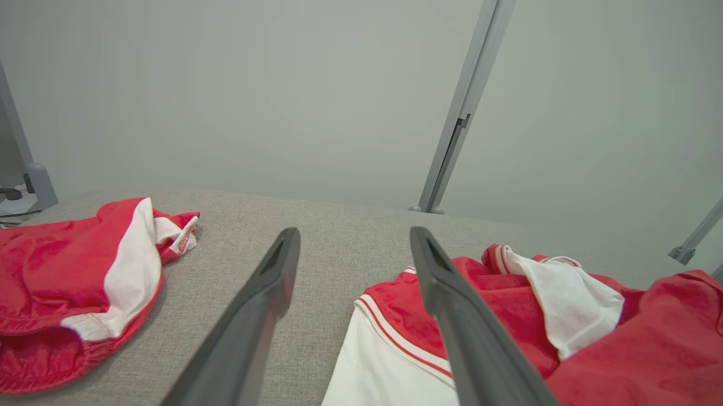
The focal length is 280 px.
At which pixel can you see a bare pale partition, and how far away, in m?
[225,84], 0.587 m

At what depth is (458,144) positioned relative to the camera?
71.2 centimetres

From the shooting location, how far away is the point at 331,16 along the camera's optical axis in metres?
0.55

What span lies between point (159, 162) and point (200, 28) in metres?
0.32

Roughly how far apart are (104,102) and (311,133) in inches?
17.46

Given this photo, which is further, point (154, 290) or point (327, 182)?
point (327, 182)

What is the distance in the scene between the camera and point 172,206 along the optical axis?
0.36 m

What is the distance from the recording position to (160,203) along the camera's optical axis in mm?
364

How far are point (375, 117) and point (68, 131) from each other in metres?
0.69

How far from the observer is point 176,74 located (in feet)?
1.87

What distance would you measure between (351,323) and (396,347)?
0.124 feet

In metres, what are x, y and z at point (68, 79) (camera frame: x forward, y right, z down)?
(0.548, -0.604, -0.241)

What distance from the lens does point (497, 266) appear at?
10.10 inches

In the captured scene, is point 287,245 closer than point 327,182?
Yes

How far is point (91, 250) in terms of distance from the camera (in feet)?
0.69

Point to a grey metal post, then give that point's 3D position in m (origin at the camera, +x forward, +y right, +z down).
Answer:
(460, 107), at (0.661, 0.238, -0.209)

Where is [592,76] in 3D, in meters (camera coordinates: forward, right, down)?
(0.651, 0.560, -0.286)

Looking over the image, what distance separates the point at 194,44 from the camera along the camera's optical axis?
547mm

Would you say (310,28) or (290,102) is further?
(290,102)
